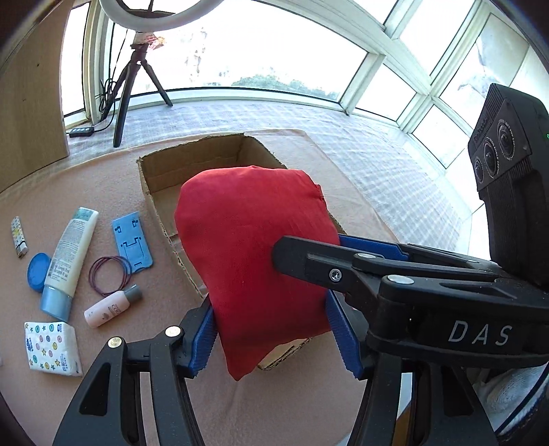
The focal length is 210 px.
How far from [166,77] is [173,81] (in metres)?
0.02

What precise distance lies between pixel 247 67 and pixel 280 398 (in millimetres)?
718

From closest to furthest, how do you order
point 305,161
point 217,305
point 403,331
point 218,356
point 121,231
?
point 403,331
point 217,305
point 218,356
point 121,231
point 305,161

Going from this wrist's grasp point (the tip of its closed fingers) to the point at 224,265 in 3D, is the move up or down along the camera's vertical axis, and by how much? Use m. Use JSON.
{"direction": "up", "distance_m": 0.020}

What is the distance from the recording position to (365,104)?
0.85 meters

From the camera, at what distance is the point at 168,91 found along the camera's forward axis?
1.304ft

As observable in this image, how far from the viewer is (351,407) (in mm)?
180

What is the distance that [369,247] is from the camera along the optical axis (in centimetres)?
13.6

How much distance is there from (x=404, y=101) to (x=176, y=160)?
1412mm

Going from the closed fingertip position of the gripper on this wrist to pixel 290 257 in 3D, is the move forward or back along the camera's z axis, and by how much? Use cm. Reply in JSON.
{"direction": "back", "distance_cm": 3.4}

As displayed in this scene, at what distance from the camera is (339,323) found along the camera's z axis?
0.08 metres

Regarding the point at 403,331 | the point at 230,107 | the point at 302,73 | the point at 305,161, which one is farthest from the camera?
the point at 302,73

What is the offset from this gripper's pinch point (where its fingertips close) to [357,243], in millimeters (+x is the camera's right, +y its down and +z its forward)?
(58, -28, 11)

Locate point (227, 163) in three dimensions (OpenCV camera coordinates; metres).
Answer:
(-0.075, -0.110, 0.310)

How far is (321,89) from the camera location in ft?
2.17

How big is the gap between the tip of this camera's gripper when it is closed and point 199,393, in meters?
0.14

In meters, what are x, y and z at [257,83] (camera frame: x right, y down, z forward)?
(-0.056, -0.465, 0.528)

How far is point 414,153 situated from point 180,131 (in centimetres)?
111.8

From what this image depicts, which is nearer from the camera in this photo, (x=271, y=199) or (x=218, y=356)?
(x=271, y=199)

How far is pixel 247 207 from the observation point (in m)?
0.10

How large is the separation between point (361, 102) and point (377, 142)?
12.32 inches

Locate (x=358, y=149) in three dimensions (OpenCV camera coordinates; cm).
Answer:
(25.3, -26.1, 57.6)

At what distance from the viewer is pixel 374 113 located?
952 mm

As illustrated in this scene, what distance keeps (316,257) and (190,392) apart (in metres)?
0.18

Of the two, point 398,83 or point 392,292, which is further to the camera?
point 398,83

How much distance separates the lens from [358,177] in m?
0.47

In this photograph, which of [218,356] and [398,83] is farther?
[398,83]
